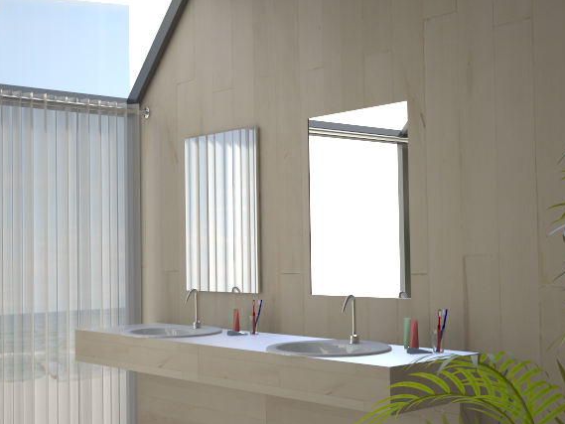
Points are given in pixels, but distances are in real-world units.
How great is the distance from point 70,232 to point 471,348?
8.44 feet

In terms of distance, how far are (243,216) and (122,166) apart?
1.06m

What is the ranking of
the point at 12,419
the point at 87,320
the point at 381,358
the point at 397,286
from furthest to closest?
the point at 87,320 → the point at 12,419 → the point at 397,286 → the point at 381,358

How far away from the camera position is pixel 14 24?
14.9 meters

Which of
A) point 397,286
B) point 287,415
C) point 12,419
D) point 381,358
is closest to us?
point 381,358

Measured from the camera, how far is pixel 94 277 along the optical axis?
205 inches

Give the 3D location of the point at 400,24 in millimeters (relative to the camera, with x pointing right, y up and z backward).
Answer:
(522, 828, -3862)

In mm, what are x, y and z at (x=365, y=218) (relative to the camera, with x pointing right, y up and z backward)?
(383, -32, -4013)

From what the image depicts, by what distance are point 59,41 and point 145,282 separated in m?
10.7

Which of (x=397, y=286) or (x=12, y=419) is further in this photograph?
(x=12, y=419)

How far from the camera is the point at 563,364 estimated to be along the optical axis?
10.5 feet

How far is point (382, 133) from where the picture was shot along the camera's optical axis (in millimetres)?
3940

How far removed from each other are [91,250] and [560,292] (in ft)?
9.60

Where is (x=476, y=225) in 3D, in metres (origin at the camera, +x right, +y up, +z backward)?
(0.79, -0.06, -3.53)

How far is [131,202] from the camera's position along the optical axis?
5.38 m

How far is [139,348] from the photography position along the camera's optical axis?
448cm

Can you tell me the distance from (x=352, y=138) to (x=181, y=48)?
1558mm

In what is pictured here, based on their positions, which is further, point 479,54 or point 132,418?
point 132,418

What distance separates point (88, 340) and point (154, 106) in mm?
1469

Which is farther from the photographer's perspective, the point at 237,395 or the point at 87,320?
the point at 87,320

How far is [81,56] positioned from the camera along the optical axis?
50.2 feet

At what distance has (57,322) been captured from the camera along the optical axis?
16.4 ft

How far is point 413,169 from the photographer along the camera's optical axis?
3.79 m
